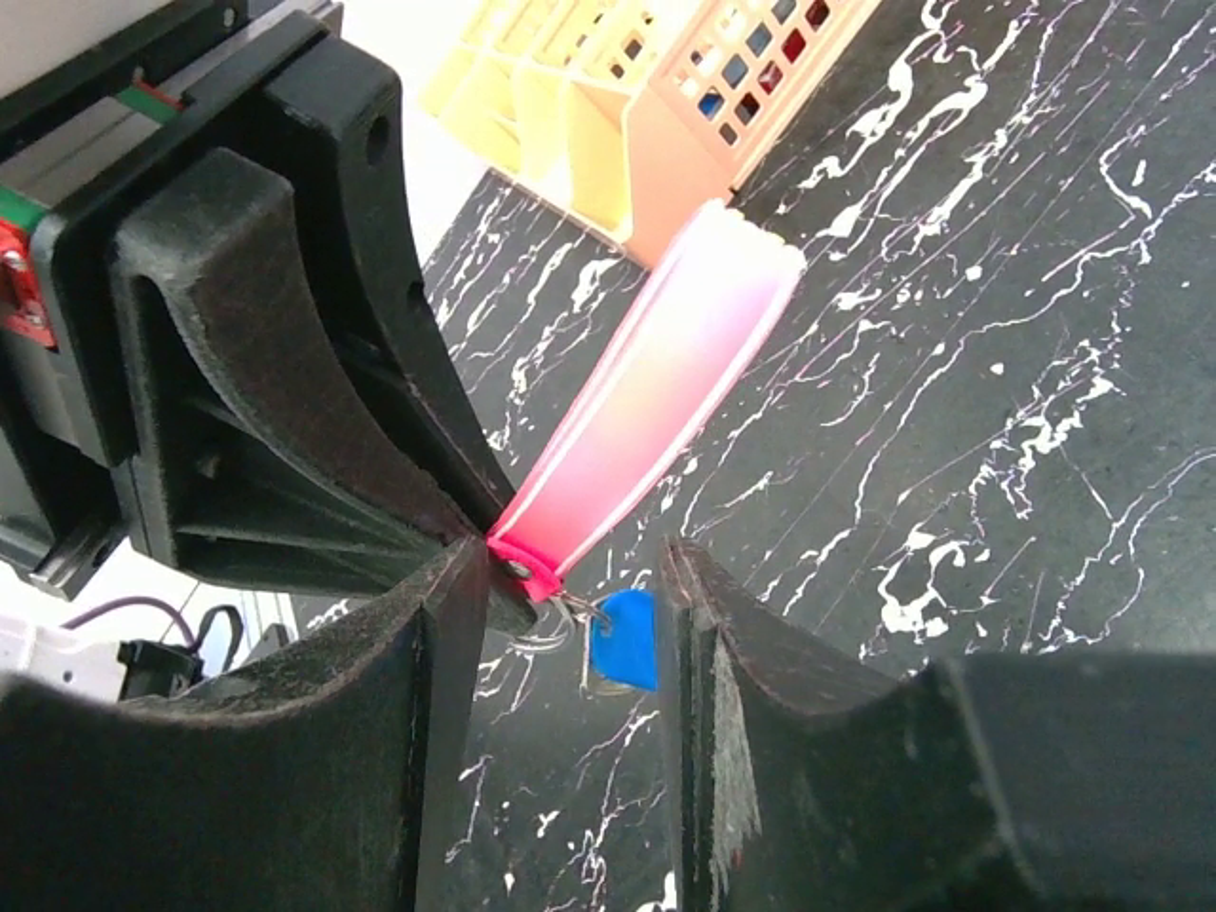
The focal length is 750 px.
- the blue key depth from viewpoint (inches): 7
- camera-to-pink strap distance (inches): 5
